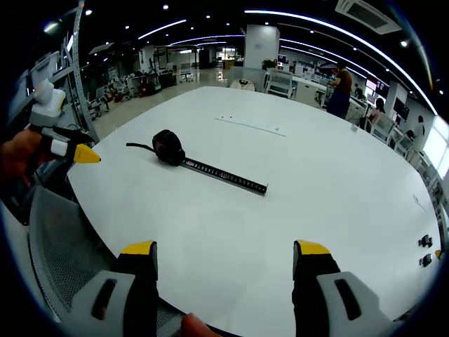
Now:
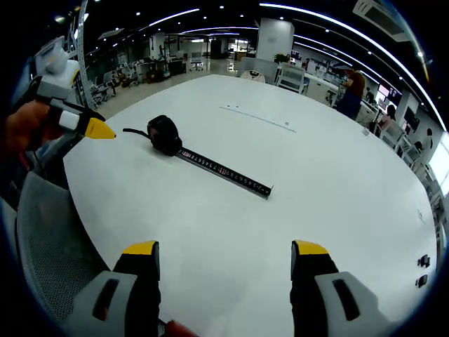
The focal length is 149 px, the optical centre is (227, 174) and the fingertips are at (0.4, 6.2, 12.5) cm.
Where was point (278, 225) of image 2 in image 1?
[276, 221]
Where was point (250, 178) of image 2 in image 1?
[248, 179]
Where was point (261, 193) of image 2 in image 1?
[258, 192]
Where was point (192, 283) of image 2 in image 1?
[197, 279]
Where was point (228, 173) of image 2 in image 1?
[228, 176]
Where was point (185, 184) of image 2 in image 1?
[190, 190]
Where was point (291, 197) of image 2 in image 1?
[286, 195]
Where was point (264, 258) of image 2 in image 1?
[265, 254]
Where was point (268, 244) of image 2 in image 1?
[268, 240]
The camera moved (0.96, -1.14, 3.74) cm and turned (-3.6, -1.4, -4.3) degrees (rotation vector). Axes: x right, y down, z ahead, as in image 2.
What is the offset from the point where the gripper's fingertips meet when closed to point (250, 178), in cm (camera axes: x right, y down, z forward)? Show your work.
Same point in image 1: (248, 179)
Lens distortion: small
Without the rotation = (248, 179) rotated by (3.6, 1.4, 4.3) degrees = (252, 171)
Parallax in y = 171 - 178 = -7 px, too small to triangulate
Estimated depth ≈ 30.5 cm
Right of the camera ≈ 4.8 cm
Down from the camera ≈ 1.0 cm
Offset = (right, down, depth) - fingertips = (4.8, 1.0, 30.5) - (0.4, 6.2, 12.5) = (4.4, -5.2, 18.0) cm
Between the fingers? no
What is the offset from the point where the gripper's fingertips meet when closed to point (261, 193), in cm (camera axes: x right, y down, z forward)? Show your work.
Same point in image 1: (258, 192)
Lens distortion: small
Without the rotation = (258, 192) rotated by (3.6, 1.4, 4.3) degrees = (261, 185)
Parallax in y = 185 - 193 = -8 px, too small to triangulate
Estimated depth ≈ 28.7 cm
Right of the camera ≈ 6.8 cm
Down from the camera ≈ 3.9 cm
Offset = (right, down, depth) - fingertips = (6.8, 3.9, 28.7) - (0.4, 6.2, 12.5) = (6.4, -2.3, 16.2) cm
Between the fingers? no
